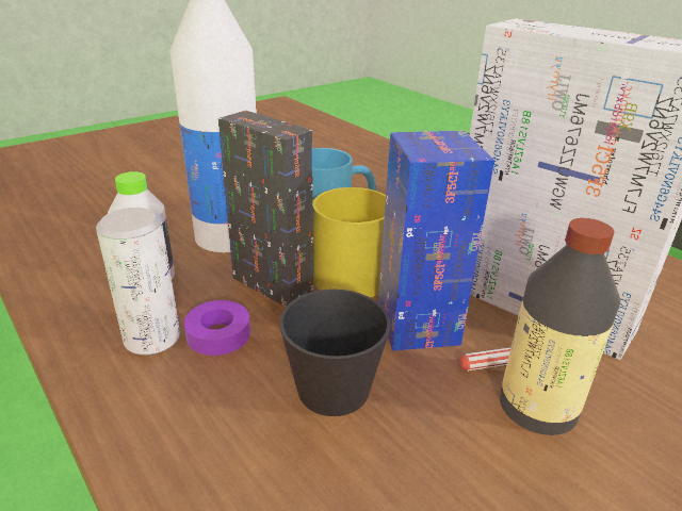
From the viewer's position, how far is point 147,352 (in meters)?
0.515

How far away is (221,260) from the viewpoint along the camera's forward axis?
2.191 ft

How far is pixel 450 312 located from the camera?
1.702ft

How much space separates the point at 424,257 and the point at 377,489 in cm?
19.3

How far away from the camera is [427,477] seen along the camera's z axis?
0.414 m

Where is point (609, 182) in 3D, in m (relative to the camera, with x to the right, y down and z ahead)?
(0.230, -0.063, 0.472)

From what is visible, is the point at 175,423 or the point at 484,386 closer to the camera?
the point at 175,423

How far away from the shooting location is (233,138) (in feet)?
1.746

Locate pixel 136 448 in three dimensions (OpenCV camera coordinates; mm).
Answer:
(-160, 151, 430)

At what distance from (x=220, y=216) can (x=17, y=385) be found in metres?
1.204

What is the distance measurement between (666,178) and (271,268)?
0.370 meters

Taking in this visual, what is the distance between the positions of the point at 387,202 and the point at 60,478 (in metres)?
1.165

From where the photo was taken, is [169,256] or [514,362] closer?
[514,362]

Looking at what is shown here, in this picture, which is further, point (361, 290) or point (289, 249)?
point (361, 290)

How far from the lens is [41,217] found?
74.9 cm

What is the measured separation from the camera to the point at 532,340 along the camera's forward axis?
0.419 meters

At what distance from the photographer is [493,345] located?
545mm

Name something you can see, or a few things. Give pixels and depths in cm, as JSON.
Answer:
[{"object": "can", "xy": [140, 279], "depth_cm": 47.3}, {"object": "box", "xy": [578, 155], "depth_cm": 48.0}, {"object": "bottle", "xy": [562, 332], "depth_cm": 39.9}]
